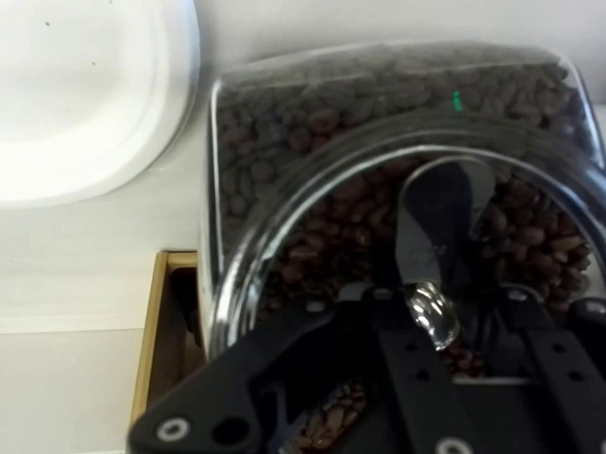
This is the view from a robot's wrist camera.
1. Find the depth of the spot at pixel [107, 273]. A rough figure will do.
0.35 meters
2. Tell me how far into the scene the spot at pixel [8, 209] sits, measured from the camera. A rough figure will do.
0.30 meters
3. Tell me the distance from the viewpoint to the spot at pixel [192, 172]. A rough figure will do.
0.28 meters
4. camera to the spot at pixel [291, 27] distance pls
A rough figure will do.
0.21 meters
5. Tell me the distance between the spot at pixel [461, 389] and the spot at pixel [192, 172]. A rough figure will do.
0.22 meters
6. Give me the range from the camera to the spot at pixel [298, 52]. A rough figure will do.
0.22 meters
